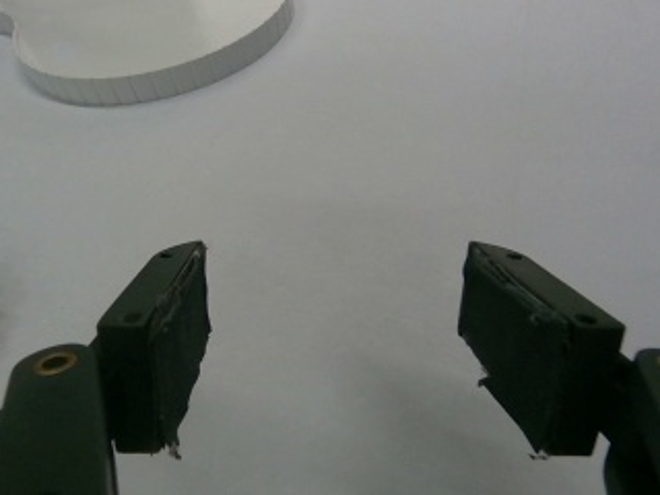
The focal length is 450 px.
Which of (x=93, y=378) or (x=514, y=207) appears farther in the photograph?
(x=514, y=207)

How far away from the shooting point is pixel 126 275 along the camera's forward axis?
0.525 feet

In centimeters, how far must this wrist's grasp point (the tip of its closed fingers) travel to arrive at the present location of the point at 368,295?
4.2

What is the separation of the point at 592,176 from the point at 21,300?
220mm

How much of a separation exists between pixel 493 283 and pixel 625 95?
0.174m

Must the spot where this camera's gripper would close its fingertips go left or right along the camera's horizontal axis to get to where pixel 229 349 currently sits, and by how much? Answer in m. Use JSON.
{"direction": "left", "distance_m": 0.032}

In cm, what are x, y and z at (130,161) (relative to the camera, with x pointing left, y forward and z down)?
(9.1, 19.8, -3.9)

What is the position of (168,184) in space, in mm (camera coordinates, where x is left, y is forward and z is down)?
(70, 187, -27)

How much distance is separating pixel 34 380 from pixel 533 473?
4.62 inches

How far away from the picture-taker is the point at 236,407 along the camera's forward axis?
13.0cm

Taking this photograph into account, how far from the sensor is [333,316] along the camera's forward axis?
0.483 ft

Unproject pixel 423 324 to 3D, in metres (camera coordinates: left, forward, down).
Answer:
(-0.029, 0.145, 0.024)

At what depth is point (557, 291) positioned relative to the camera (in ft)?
0.257

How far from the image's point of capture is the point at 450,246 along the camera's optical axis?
16.2cm

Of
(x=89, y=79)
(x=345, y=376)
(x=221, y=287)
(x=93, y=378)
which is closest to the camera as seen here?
(x=93, y=378)

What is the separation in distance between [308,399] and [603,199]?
13.0 centimetres

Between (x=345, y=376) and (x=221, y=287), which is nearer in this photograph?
(x=345, y=376)

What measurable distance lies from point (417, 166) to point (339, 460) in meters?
0.117

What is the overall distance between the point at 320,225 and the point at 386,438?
78 mm

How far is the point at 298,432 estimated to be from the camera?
0.126 m

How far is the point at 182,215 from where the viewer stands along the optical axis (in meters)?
0.177

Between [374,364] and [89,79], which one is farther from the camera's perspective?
[89,79]

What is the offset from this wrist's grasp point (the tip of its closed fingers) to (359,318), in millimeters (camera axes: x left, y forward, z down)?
(-9, 34, 17)

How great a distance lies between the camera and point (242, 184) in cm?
18.5

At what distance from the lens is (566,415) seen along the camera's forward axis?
0.072m

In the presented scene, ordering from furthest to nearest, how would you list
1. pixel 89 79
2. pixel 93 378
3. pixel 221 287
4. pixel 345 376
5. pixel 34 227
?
pixel 89 79 → pixel 34 227 → pixel 221 287 → pixel 345 376 → pixel 93 378

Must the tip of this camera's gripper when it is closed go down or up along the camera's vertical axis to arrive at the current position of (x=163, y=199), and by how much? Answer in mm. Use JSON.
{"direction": "up", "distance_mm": 27}
